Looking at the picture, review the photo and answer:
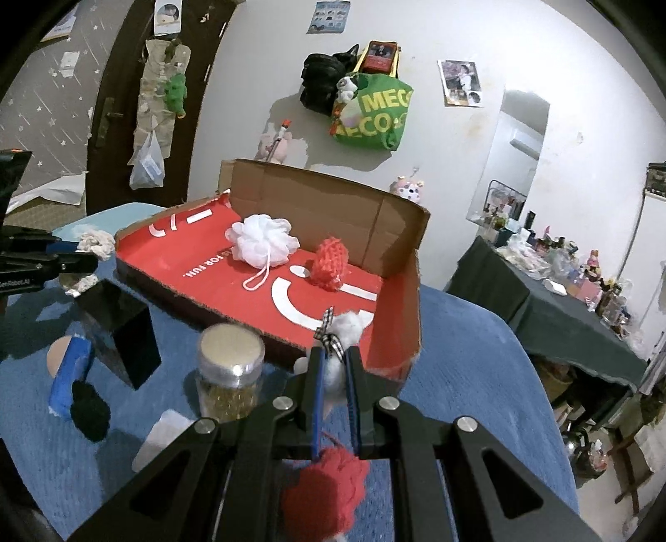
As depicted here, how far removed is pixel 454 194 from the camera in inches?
43.81

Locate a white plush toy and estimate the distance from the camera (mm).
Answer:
[348,329], 122 mm

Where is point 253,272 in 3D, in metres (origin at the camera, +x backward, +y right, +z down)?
(-0.333, -0.109, -0.022)

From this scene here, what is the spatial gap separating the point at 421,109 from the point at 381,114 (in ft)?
0.86

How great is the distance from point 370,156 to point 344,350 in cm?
124.5

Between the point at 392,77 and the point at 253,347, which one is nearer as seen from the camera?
the point at 253,347

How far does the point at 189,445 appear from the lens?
0.05 meters

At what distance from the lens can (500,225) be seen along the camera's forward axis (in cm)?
102.6

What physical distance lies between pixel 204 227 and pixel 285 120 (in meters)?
1.12

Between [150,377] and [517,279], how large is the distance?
91.2 centimetres

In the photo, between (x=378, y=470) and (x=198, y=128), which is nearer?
(x=378, y=470)

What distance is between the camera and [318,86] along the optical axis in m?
0.88

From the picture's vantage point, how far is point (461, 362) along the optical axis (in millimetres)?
285

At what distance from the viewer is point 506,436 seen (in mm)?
189

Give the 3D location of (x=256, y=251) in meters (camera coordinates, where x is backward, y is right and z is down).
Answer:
(-0.323, -0.102, -0.050)

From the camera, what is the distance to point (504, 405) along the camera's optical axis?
22.8 centimetres

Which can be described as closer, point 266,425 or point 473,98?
point 266,425

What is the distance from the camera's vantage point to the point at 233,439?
0.205ft
